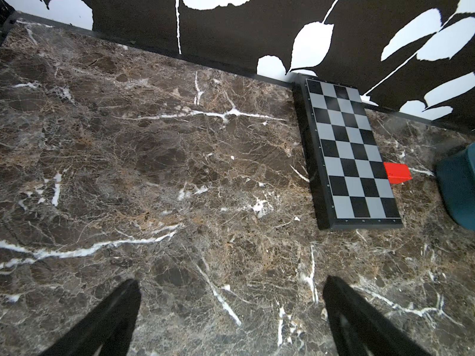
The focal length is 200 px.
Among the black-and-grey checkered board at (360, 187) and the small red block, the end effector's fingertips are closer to the black-and-grey checkered board.
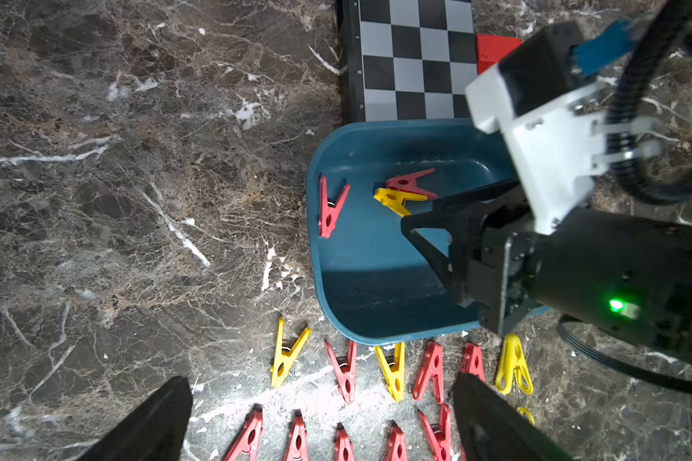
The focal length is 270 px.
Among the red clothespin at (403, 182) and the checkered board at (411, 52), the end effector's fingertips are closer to the red clothespin.
